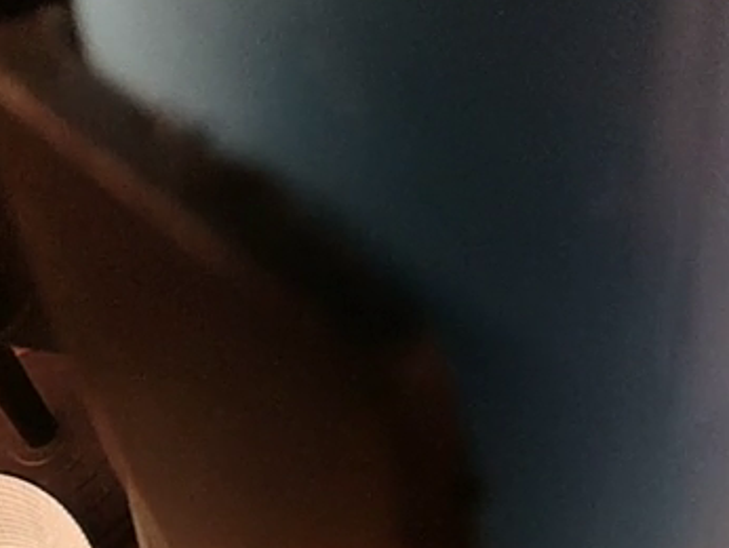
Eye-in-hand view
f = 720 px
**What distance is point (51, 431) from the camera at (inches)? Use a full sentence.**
From where the picture was taken, point (51, 431) is about 10.7 inches away.

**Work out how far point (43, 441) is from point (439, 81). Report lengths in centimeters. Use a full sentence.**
The distance of point (43, 441) from point (439, 81) is about 28.2 centimeters.

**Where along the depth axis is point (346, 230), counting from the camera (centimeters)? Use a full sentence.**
Seen from the camera, point (346, 230) lies at a depth of 3.7 centimeters.

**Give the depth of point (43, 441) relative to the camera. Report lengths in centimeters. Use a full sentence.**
From the viewpoint of this photo, point (43, 441) is 26.9 centimeters away.

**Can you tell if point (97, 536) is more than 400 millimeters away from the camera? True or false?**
False.

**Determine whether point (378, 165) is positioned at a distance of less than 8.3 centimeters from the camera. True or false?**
True.

